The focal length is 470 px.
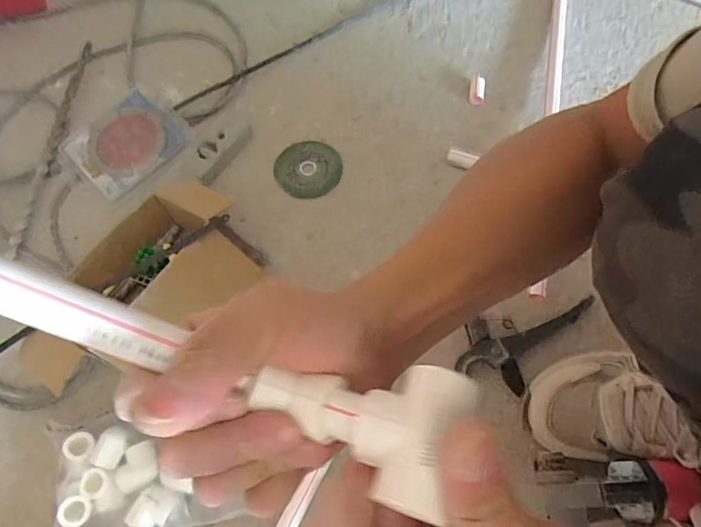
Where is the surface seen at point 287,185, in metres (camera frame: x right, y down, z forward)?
(-0.088, -0.108, 0.651)

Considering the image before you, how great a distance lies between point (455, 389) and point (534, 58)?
73.3 cm

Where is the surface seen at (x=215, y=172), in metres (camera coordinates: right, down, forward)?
(-0.185, -0.125, 0.645)

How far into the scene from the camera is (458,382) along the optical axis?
0.609 ft

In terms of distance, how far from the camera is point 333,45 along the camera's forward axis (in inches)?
28.96

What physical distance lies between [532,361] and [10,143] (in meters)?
0.764

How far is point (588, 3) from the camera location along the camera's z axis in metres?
0.811

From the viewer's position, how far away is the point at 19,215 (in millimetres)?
632

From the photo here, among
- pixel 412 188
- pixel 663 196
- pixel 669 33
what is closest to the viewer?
pixel 663 196

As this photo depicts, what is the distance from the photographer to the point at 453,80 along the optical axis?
0.723 m

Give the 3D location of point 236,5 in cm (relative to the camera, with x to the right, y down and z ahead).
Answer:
(-18.7, -42.3, 77.0)

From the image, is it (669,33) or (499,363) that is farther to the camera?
(669,33)

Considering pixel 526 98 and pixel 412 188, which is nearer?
pixel 412 188

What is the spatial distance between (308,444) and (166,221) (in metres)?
0.456

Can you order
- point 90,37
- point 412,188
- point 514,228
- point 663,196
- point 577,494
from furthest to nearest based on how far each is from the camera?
point 90,37
point 412,188
point 577,494
point 514,228
point 663,196

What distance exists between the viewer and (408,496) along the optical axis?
0.166m

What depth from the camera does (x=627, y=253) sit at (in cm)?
17.0

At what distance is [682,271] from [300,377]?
5.77 inches

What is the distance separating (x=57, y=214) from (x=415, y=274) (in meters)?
0.586

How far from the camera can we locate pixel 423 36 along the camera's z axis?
0.758 meters

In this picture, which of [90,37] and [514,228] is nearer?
[514,228]

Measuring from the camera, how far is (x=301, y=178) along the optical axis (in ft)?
2.134

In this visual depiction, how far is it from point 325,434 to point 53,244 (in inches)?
23.32
